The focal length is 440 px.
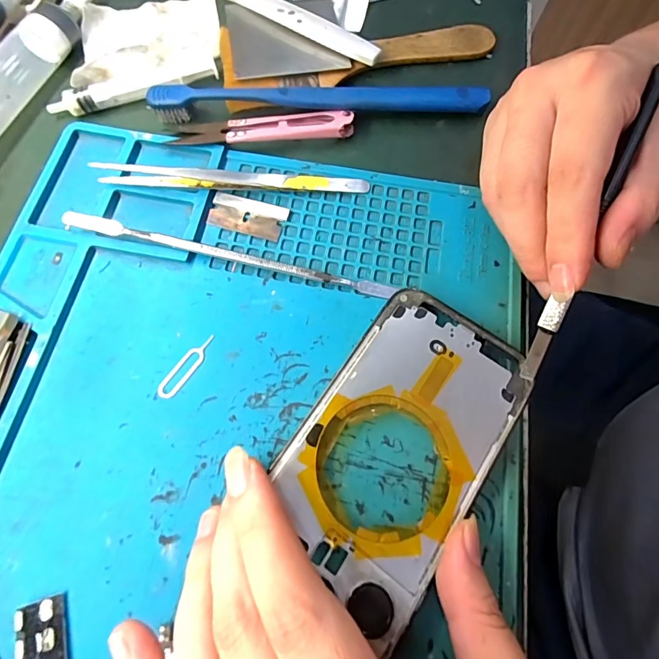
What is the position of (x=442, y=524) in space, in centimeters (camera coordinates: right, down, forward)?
(4.3, 7.2, 17.7)

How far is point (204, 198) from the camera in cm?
21.8

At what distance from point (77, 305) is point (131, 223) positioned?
0.048 m

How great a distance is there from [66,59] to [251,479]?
0.863 ft

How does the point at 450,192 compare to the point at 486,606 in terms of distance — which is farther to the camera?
the point at 450,192

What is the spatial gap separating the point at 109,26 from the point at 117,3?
0.032 m

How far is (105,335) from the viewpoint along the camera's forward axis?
0.203 metres

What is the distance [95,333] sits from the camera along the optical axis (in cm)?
20.3

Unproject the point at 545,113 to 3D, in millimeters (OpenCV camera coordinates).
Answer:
(89, -90, 171)

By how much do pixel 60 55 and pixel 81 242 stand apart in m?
0.125

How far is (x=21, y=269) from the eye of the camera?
0.209 meters

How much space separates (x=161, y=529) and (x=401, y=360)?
11.7 cm

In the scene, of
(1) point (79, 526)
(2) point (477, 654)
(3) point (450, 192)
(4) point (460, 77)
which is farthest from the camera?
(4) point (460, 77)

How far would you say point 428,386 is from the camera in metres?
0.191

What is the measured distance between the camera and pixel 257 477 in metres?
0.146

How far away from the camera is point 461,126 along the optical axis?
0.775 feet

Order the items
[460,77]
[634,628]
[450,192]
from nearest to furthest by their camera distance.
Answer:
[450,192] < [460,77] < [634,628]

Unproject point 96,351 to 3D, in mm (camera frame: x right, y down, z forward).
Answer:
(-104, 9, 201)

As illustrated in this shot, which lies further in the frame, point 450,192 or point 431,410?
point 450,192

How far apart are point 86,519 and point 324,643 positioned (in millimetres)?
112

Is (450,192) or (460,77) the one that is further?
(460,77)

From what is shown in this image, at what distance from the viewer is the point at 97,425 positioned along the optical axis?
194 mm

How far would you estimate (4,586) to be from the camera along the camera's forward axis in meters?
0.178
